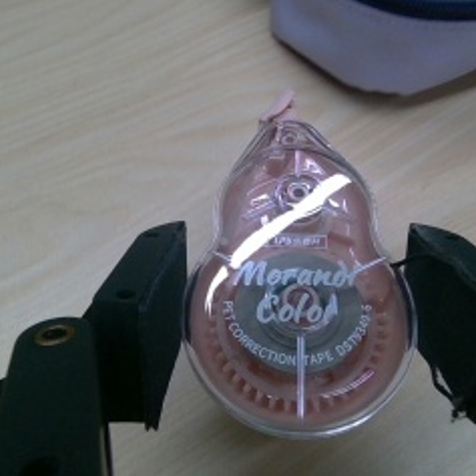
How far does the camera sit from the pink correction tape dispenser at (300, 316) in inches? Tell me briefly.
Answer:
The distance between the lens and the pink correction tape dispenser at (300, 316) is 3.1 inches.
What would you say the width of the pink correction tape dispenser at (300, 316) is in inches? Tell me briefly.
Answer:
For the pink correction tape dispenser at (300, 316), the width is 1.8 inches.
